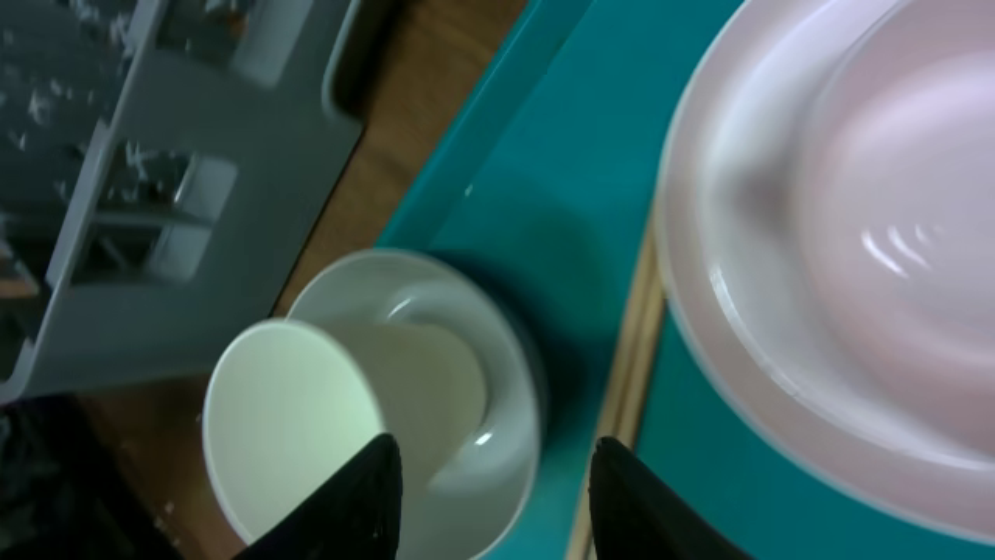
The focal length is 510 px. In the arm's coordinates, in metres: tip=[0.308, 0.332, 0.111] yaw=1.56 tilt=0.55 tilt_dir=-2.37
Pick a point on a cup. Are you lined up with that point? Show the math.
Cup: at (316, 388)
Spot straight below the gripper: (608, 353)
Gap right in the image ~ -0.071 m
Gap up in the image ~ -0.002 m
Image right, in the arm's axes = (cos(yaw), sin(yaw)) = (cos(1.56), sin(1.56)) = (0.011, 1.000)
Image up, in the arm's axes = (-sin(yaw), cos(yaw)) = (-1.000, 0.011)
Move = gap right * image right + gap up * image up = -0.071 * (0.011, 1.000) + (-0.002) * (-1.000, 0.011) = (0.001, -0.071) m
New position = tip + move = (0.308, 0.332) + (0.001, -0.071) = (0.309, 0.261) m
Length of the move = sqrt(0.001**2 + (-0.071)**2) = 0.071 m
Lined up (within 0.02 m)? 0.071 >= 0.02, so no
